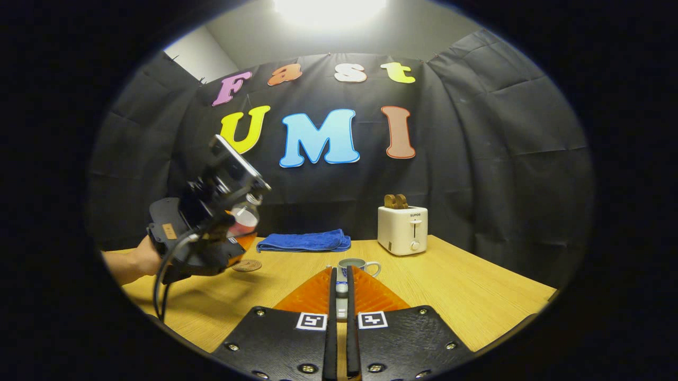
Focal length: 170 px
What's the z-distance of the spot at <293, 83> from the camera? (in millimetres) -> 746 mm
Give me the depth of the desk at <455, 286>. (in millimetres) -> 238 mm
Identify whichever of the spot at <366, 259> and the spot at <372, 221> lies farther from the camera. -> the spot at <372, 221>
